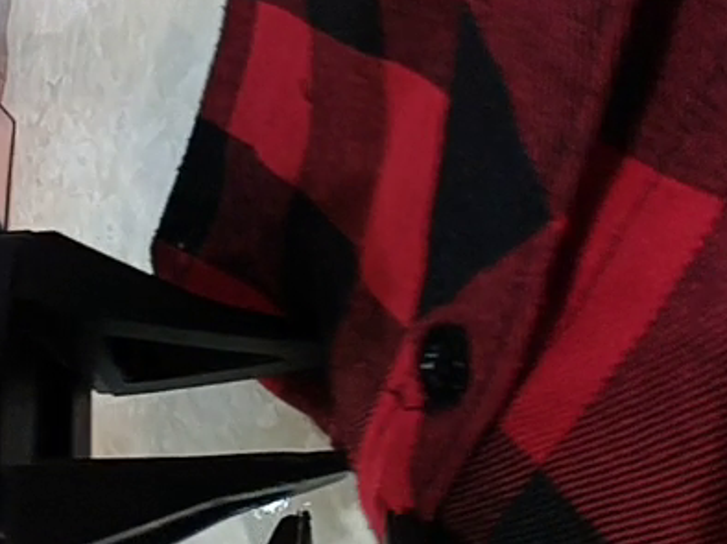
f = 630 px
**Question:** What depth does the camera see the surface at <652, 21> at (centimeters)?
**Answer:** ~6.7 cm.

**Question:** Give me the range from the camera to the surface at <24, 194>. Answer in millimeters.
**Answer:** ~369 mm.

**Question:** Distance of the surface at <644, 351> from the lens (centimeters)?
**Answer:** ~7.1 cm.

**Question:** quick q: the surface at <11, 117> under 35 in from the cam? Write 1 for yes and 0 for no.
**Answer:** 1

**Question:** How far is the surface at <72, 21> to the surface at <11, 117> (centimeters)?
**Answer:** ~12.9 cm.

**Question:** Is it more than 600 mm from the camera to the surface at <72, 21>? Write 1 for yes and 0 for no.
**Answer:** 0

